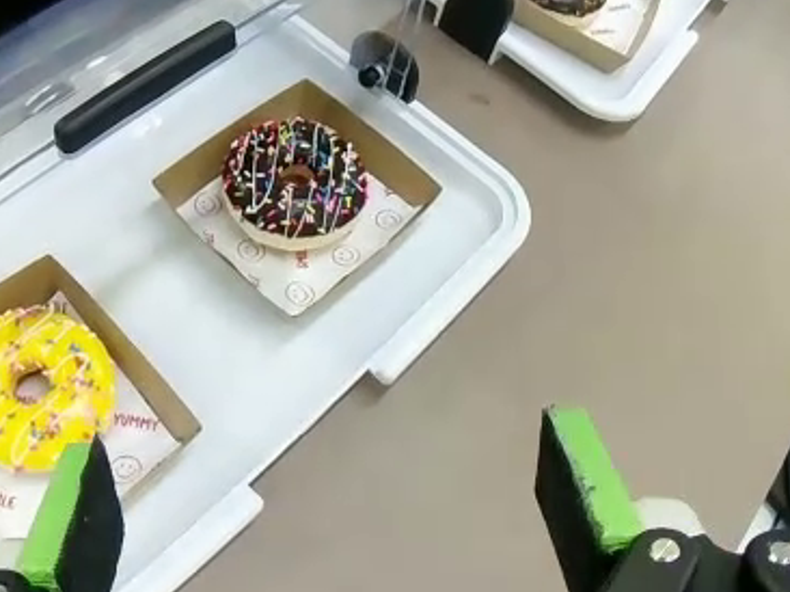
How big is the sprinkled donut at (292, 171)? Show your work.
Real span ≈ 9.0 cm
Opposite edges: (223, 183), (365, 183)
Apparent span = 365 - 223 = 142 px
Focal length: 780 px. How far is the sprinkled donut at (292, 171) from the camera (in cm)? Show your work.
Depth = focal length · real span / apparent span = 780 · 9.0 / 142 = 49.4 cm
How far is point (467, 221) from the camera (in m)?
0.525
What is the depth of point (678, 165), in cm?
59.7
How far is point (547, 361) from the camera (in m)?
0.488
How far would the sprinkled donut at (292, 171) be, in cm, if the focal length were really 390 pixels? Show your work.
Depth = focal length · real span / apparent span = 390 · 9.0 / 142 = 24.7 cm
